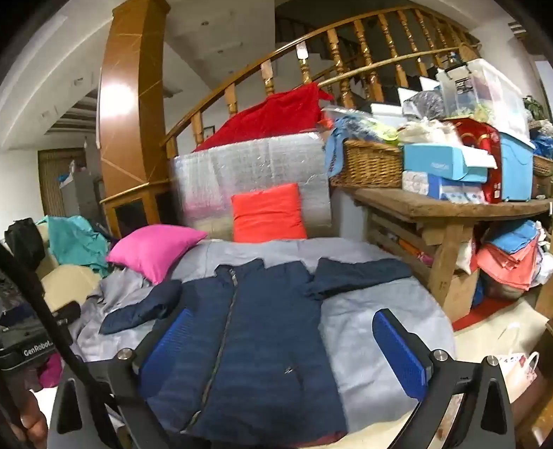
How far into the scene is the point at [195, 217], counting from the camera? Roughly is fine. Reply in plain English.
Roughly 122 cm from the viewpoint.
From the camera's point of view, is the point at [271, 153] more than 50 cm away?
Yes.
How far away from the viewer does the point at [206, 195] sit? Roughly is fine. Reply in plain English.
Roughly 117 cm.
